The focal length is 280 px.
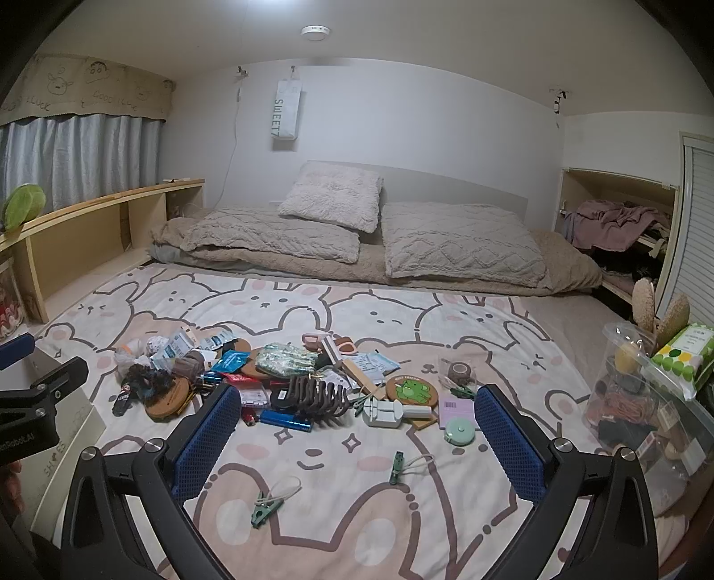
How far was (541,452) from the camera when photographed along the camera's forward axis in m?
0.061

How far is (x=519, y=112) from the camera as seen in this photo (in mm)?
989

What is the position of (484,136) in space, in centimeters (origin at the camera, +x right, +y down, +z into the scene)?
(62.3, -84.9, 107.7)

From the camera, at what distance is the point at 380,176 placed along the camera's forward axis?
1164 mm

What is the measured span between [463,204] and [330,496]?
1231mm

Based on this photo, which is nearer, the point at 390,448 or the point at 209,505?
the point at 209,505

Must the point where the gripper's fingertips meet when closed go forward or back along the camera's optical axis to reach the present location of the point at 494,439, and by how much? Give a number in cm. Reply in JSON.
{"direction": "back", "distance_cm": 4.4}

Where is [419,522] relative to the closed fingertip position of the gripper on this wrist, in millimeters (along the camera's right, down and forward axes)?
(70, 220, 122)

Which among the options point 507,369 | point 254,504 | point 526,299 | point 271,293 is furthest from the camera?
point 526,299

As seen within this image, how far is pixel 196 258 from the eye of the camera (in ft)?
2.871

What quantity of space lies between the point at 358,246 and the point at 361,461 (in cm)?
79.5

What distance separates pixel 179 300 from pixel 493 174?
145.5 cm

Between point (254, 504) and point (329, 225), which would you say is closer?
point (254, 504)

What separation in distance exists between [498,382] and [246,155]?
4.549 feet

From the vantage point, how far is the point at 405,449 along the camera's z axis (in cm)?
35.9

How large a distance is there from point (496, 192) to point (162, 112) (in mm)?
1848

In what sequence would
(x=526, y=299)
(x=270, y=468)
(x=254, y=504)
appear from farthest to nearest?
(x=526, y=299), (x=270, y=468), (x=254, y=504)

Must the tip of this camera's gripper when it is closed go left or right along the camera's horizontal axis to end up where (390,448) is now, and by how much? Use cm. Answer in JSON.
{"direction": "right", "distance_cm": 4.4}

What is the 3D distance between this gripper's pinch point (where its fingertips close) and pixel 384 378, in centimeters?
39.8

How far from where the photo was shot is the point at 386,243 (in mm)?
1036

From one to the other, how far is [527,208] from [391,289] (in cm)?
100.5

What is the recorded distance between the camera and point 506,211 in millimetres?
1111

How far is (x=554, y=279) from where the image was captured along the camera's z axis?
0.927 metres

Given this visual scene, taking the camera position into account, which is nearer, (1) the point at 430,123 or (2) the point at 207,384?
(2) the point at 207,384

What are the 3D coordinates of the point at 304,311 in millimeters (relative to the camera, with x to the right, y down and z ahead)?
(-144, 11, 710)

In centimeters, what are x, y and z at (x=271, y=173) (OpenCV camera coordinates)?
(-42.6, -65.0, 118.3)

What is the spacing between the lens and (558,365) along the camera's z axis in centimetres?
54.2
